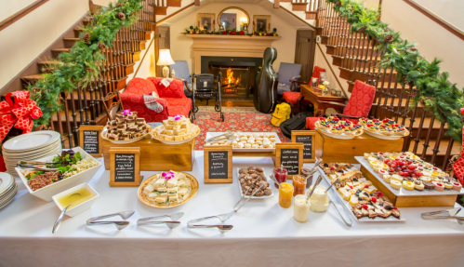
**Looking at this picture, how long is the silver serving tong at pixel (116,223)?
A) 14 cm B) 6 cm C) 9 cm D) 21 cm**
D

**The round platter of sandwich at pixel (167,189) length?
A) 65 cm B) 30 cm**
B

